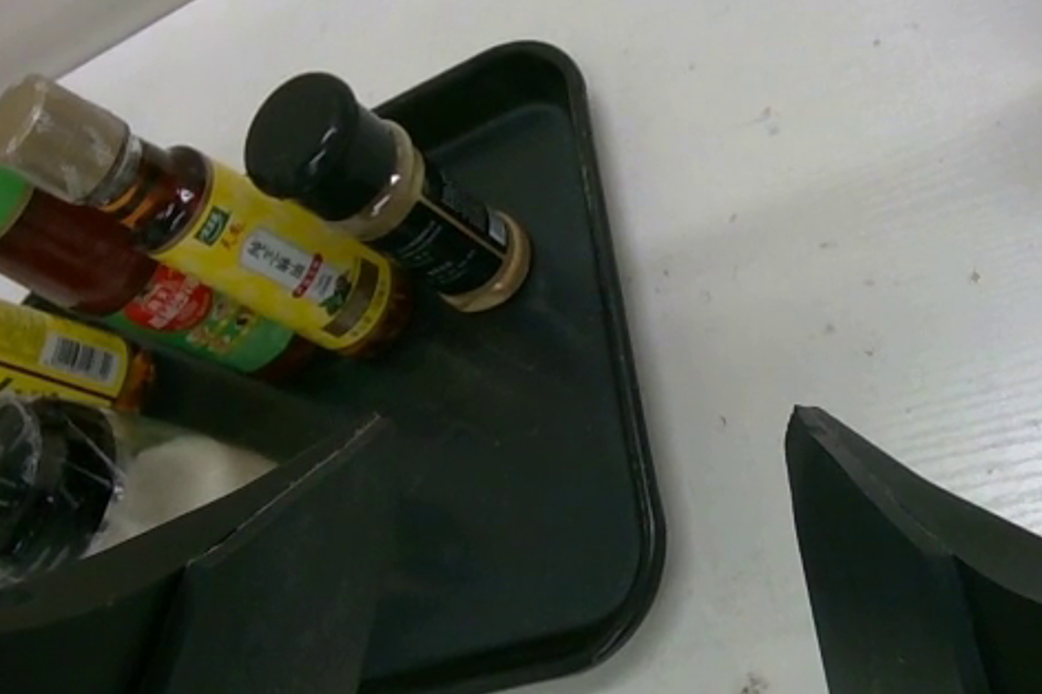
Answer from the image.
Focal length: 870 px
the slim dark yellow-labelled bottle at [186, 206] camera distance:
269 millimeters
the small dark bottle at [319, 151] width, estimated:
34 millimeters
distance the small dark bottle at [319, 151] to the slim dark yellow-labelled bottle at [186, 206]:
54 millimeters
